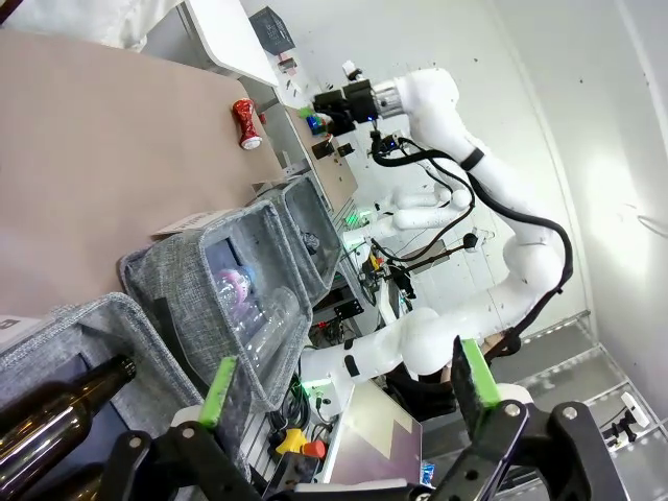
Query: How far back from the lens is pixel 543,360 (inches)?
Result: Pixel 543,360 sits about 141.9 in away.
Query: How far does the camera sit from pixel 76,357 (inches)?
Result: Looks like 10.9 in.
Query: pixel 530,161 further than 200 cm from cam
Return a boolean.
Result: true
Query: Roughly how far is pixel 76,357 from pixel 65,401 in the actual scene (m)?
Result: I'd say 0.069 m.
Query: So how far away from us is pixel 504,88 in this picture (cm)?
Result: 306.9 cm, roughly.
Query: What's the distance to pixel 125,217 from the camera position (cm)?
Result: About 41.5 cm.
